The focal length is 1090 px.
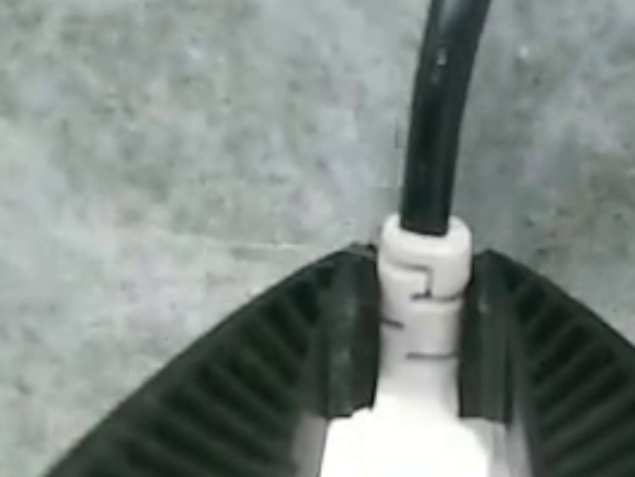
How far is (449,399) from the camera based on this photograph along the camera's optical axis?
13.2 cm

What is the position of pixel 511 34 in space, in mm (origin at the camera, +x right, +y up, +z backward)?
(23, 24, -126)

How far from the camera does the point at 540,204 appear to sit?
0.446 feet

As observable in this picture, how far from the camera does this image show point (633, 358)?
4.29 inches

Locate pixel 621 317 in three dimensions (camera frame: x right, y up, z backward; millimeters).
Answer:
(40, -11, -142)

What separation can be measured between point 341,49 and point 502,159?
0.95 inches

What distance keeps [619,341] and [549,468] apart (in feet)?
0.066

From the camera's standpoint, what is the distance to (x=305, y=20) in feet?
0.423

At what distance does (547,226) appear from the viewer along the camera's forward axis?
0.137 metres

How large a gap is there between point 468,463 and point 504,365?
0.024 metres

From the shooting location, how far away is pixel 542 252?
5.47 inches

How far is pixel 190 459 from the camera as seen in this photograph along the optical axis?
0.100 m

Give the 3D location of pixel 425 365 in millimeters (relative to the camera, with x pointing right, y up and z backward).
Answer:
(13, -15, -130)

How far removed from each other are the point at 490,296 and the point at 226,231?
39mm

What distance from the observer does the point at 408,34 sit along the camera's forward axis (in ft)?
0.420

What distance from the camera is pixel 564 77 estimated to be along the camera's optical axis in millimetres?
128

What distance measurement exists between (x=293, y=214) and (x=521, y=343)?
39 millimetres
